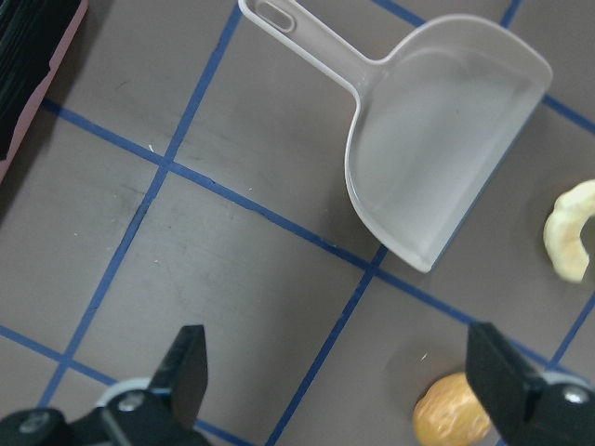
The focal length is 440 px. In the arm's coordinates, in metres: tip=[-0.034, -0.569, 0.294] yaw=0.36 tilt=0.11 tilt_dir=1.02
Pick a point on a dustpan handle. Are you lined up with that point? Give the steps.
Dustpan handle: pixel (284, 19)
Where the gripper would land: (298, 220)
Offset right in the image ≈ -0.010 m
Offset up in the image ≈ 0.197 m
Image right, in the arm's axes = (cos(yaw), sin(yaw)) = (cos(0.36), sin(0.36)) = (0.936, 0.352)
Image up, in the arm's axes = (-sin(yaw), cos(yaw)) = (-0.352, 0.936)
Move = offset right * image right + offset up * image up = -0.010 * (0.936, 0.352) + 0.197 * (-0.352, 0.936) = (-0.079, 0.181) m
Goal = tip + move = (-0.034, -0.569) + (-0.079, 0.181) = (-0.113, -0.388) m
Length of the move = sqrt((-0.079)^2 + 0.181^2) = 0.197 m
Lined up (within 0.02 m)? 0.197 >= 0.02, so no
